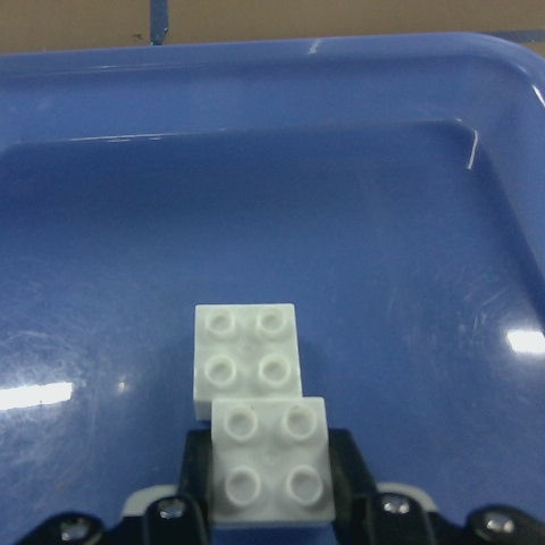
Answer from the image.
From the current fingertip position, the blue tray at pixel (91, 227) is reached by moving three inches left, three inches up and two inches forward.
